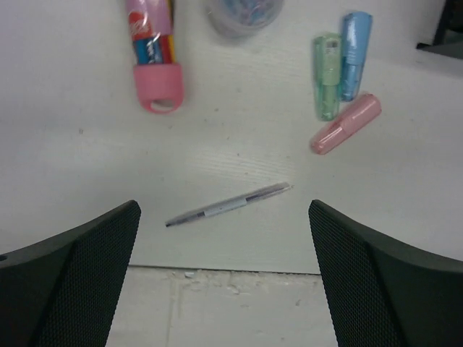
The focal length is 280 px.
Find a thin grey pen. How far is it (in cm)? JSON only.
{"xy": [228, 204], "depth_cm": 32.3}
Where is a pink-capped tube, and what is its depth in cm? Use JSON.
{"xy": [154, 54], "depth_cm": 23.4}
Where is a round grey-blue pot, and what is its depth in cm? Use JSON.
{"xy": [242, 11], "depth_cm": 22.7}
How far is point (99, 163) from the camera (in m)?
0.28
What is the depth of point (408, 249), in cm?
8.6
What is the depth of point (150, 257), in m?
0.32
